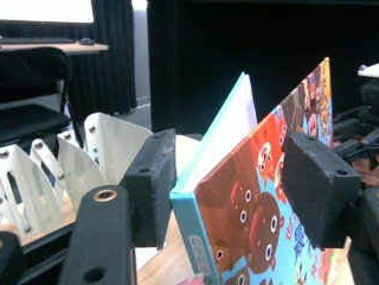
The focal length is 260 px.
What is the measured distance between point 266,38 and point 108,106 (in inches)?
62.43

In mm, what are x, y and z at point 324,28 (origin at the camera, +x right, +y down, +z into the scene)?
(557, -474, 1024)

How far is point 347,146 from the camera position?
0.863ft

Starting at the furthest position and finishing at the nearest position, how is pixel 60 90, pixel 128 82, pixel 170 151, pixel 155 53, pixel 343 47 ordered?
pixel 128 82, pixel 60 90, pixel 155 53, pixel 343 47, pixel 170 151

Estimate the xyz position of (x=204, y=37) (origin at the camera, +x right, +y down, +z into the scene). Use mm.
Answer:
(85, -587, 1435)

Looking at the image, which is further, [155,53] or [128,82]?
[128,82]

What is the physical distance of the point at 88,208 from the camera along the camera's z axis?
0.065 meters

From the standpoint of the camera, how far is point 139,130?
34.1 cm

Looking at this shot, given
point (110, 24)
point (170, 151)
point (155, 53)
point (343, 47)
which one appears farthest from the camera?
point (110, 24)

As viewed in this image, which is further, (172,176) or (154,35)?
(154,35)

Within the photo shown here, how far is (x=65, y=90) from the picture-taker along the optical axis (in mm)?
1290

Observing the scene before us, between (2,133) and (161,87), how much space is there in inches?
31.73

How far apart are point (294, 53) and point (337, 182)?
4.024 feet

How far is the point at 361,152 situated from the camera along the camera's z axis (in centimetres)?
26.5

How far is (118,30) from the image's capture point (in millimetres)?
2177

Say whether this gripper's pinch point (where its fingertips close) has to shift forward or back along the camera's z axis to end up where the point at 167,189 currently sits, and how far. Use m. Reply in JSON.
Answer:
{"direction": "back", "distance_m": 0.029}

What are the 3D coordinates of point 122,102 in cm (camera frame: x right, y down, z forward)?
(-62.2, -37.2, 246.1)

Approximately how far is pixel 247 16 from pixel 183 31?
344 millimetres

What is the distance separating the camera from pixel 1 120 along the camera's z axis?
128.1cm

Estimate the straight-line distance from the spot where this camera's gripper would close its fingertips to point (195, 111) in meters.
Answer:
1.449

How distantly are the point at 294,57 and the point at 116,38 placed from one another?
62.22 inches

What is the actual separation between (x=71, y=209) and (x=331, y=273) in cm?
41.2

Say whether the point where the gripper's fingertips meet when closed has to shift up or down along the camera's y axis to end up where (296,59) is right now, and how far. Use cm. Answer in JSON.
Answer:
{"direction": "up", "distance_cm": 38.7}

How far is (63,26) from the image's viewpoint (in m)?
1.780

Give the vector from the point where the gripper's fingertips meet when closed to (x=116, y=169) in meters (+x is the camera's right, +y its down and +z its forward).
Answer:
(-0.128, 0.033, 0.290)

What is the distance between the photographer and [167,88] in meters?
1.559

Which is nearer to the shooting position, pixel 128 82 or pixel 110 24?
pixel 110 24
